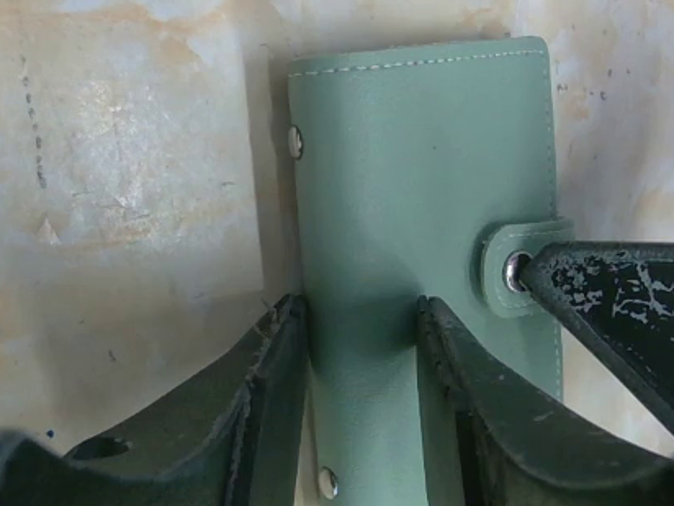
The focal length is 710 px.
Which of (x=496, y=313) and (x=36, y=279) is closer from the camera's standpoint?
(x=36, y=279)

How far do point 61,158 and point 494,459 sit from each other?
0.089 m

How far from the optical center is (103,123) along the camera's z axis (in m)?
0.126

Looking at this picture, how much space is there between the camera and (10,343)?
12.2cm

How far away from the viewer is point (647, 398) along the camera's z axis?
149 mm

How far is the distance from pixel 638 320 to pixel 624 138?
0.296 feet

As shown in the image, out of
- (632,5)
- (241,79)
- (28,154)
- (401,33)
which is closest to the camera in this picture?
(28,154)

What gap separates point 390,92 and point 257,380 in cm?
6.8

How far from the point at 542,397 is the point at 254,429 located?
0.123 ft

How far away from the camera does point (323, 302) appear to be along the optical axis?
0.146 metres

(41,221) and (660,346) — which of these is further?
(660,346)

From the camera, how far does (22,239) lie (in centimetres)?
12.1

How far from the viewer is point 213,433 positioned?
80 millimetres

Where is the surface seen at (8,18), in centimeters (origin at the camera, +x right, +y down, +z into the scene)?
(-5.3, -3.8, 11.4)

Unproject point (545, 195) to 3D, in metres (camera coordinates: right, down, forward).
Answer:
(0.052, -0.014, 0.175)

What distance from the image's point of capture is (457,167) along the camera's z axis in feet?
0.504

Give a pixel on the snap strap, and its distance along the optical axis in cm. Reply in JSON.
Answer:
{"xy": [511, 261], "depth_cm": 16.6}

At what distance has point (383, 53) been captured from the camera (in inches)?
5.40
